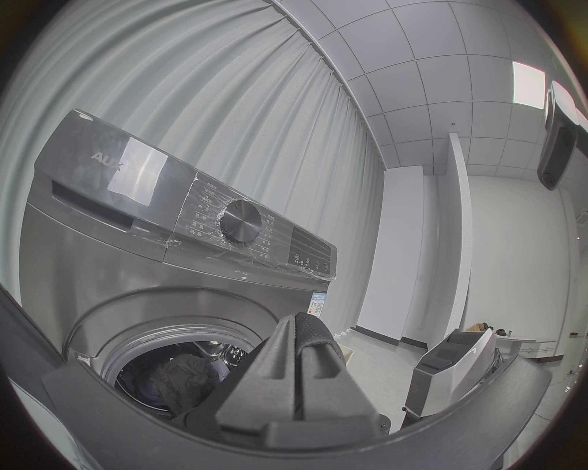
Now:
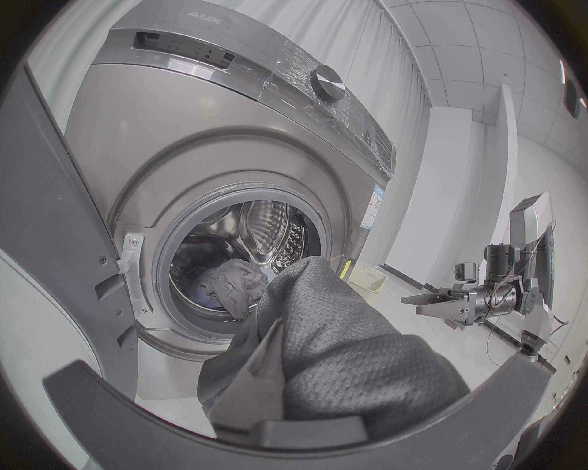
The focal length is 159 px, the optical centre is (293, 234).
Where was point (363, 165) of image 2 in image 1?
[293, 284]
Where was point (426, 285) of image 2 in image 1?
[403, 339]
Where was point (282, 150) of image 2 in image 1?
[196, 297]
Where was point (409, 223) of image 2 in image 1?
[375, 282]
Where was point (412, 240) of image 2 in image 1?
[381, 298]
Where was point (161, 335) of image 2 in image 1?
out of view
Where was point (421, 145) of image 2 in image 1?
[378, 208]
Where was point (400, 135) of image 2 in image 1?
[357, 204]
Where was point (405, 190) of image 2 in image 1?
[366, 252]
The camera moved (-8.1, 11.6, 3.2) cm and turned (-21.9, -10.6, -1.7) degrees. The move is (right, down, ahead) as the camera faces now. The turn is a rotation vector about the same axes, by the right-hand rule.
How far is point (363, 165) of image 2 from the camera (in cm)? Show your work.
Match in image 1: (293, 284)
Lens distortion: too large to triangulate
Depth by eye ≈ 28.3 cm
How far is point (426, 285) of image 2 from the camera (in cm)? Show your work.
Match in image 1: (403, 339)
Lens distortion: too large to triangulate
Depth by eye ≈ 188.9 cm
